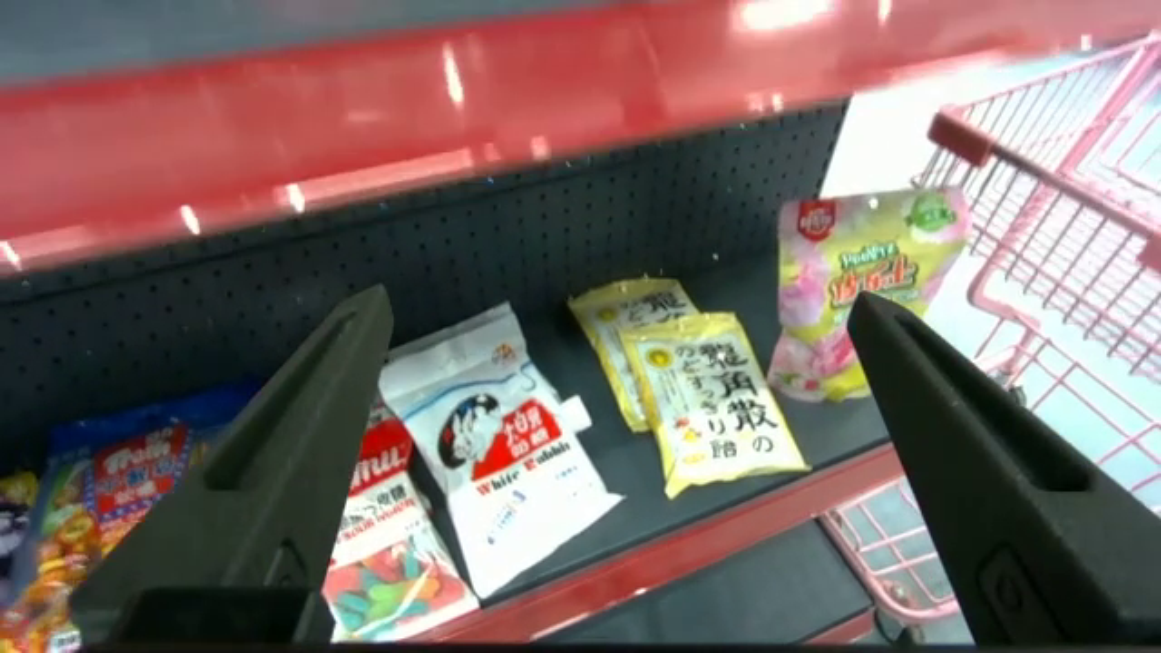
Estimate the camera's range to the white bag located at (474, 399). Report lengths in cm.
53.5 cm.
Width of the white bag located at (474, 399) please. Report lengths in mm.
124 mm.
